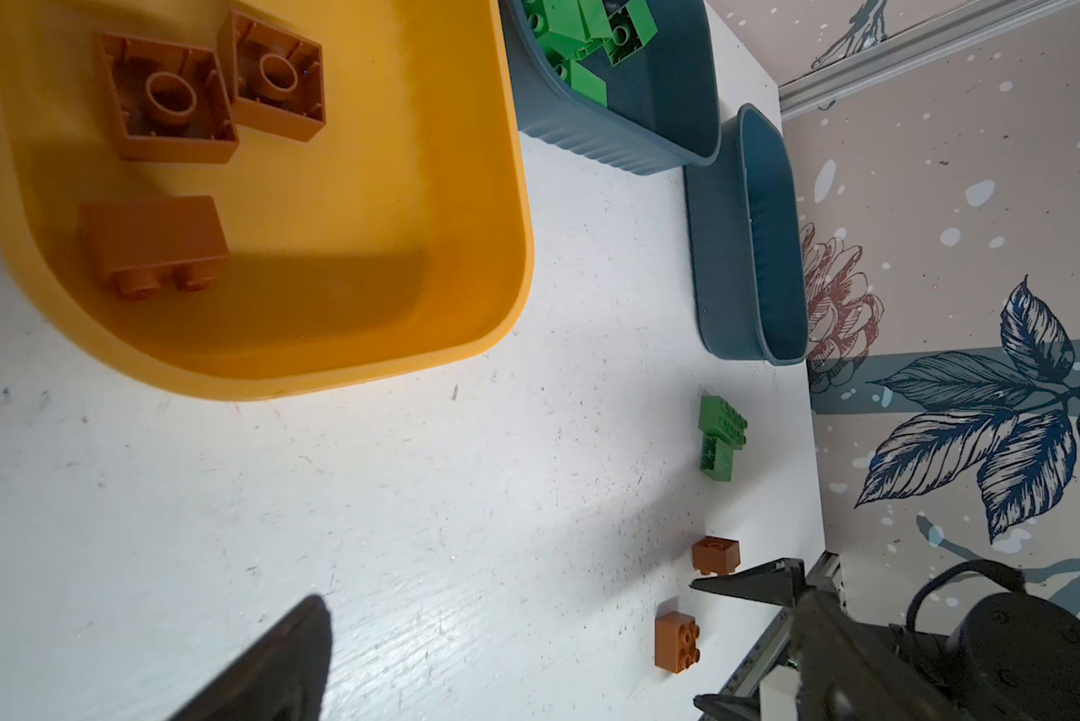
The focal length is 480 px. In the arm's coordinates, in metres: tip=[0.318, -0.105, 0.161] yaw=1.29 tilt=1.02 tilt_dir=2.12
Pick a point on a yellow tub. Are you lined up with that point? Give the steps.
Yellow tub: at (374, 281)
Going straight down, the gripper lands at: (281, 537)
Gap right in the image ~ 0.025 m
Gap up in the image ~ 0.105 m
Image right, in the arm's axes = (cos(yaw), sin(yaw)) = (cos(1.29), sin(1.29)) = (0.277, 0.961)
Image up, in the arm's axes = (-sin(yaw), cos(yaw)) = (-0.961, 0.277)
Move = gap right * image right + gap up * image up = 0.025 * (0.277, 0.961) + 0.105 * (-0.961, 0.277) = (-0.094, 0.053) m
Target = tip + move = (0.318, -0.105) + (-0.094, 0.053) = (0.224, -0.052) m
Length of the move = sqrt((-0.094)**2 + 0.053**2) = 0.108 m
Lined up (within 0.02 m)? 0.108 >= 0.02, so no
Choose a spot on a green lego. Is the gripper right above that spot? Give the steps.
Green lego: at (632, 20)
Going straight down, the gripper lands at: (281, 537)
Gap right in the image ~ 0.197 m
Gap up in the image ~ 0.341 m
Image right, in the arm's axes = (cos(yaw), sin(yaw)) = (cos(1.29), sin(1.29)) = (0.277, 0.961)
Image up, in the arm's axes = (-sin(yaw), cos(yaw)) = (-0.961, 0.277)
Move = gap right * image right + gap up * image up = 0.197 * (0.277, 0.961) + 0.341 * (-0.961, 0.277) = (-0.273, 0.284) m
Target = tip + move = (0.318, -0.105) + (-0.273, 0.284) = (0.045, 0.179) m
Length of the move = sqrt((-0.273)**2 + 0.284**2) = 0.394 m
Lined up (within 0.02 m)? 0.394 >= 0.02, so no
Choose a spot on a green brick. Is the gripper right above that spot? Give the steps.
Green brick: at (721, 422)
Going straight down, the gripper lands at: (281, 537)
Gap right in the image ~ 0.376 m
Gap up in the image ~ 0.057 m
Image right, in the arm's axes = (cos(yaw), sin(yaw)) = (cos(1.29), sin(1.29)) = (0.277, 0.961)
Image up, in the arm's axes = (-sin(yaw), cos(yaw)) = (-0.961, 0.277)
Move = gap right * image right + gap up * image up = 0.376 * (0.277, 0.961) + 0.057 * (-0.961, 0.277) = (0.049, 0.377) m
Target = tip + move = (0.318, -0.105) + (0.049, 0.377) = (0.367, 0.272) m
Length of the move = sqrt(0.049**2 + 0.377**2) = 0.380 m
Lined up (within 0.02 m)? 0.380 >= 0.02, so no
